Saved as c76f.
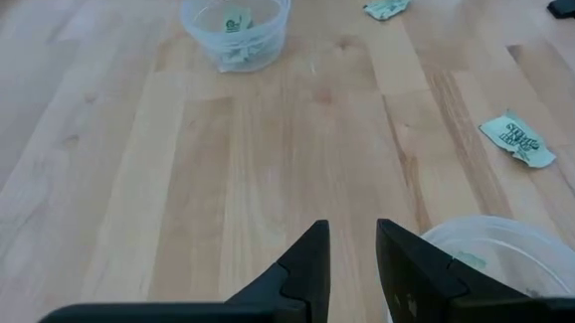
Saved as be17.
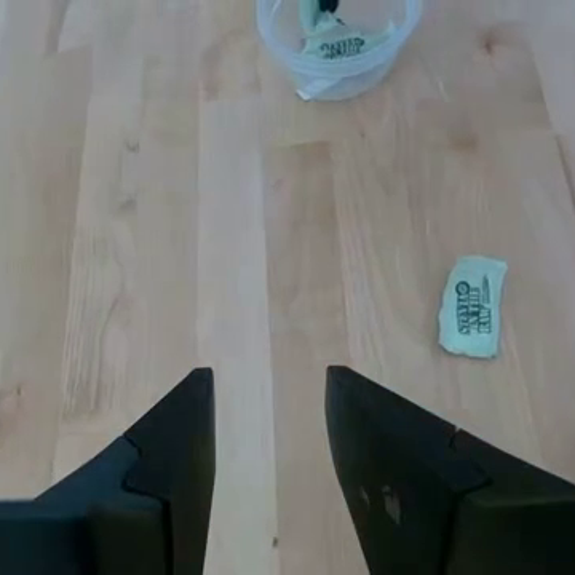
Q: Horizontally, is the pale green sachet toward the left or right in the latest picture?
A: Right
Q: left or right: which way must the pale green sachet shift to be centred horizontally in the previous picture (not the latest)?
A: Left
